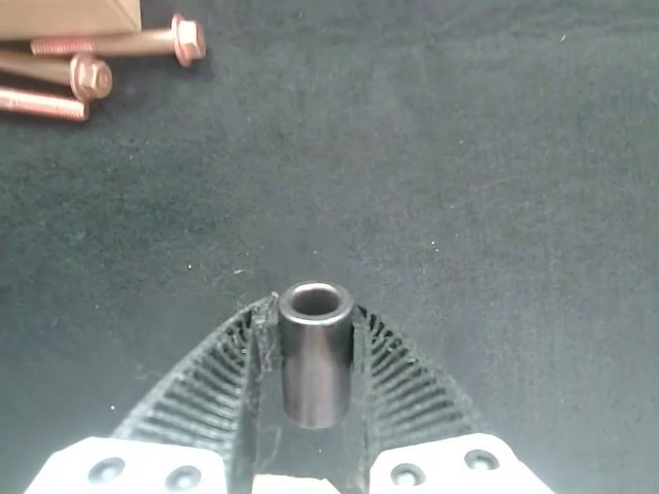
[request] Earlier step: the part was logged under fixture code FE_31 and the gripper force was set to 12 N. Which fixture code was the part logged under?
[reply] FE_31
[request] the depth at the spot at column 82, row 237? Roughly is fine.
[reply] 9 inches.
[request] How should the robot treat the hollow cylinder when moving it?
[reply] Grip it firmly and keep it upright
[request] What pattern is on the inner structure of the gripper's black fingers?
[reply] Ribbed
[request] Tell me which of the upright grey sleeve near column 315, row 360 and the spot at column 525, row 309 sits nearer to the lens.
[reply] The upright grey sleeve near column 315, row 360.
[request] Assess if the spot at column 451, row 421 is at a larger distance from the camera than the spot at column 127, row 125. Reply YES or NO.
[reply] NO.
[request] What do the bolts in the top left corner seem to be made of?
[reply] Metal
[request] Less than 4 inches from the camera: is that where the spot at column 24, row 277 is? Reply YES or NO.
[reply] NO.
